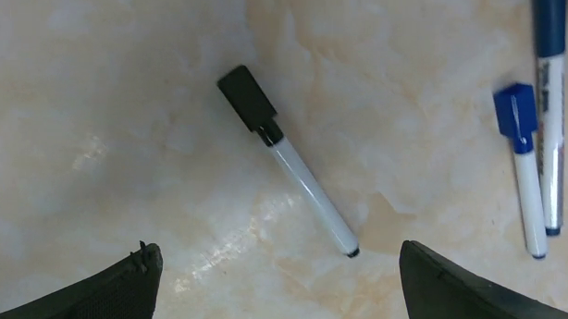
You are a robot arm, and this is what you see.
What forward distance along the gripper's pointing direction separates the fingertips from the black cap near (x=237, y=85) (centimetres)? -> 4.8
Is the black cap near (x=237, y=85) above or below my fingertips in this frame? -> above
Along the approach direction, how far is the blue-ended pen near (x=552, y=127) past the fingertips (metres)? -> 0.070
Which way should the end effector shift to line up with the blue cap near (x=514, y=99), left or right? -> right
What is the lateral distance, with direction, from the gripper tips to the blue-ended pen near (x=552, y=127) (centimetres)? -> 13.1 to the right
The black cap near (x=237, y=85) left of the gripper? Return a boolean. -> true
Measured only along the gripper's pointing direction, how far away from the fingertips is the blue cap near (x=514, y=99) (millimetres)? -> 70
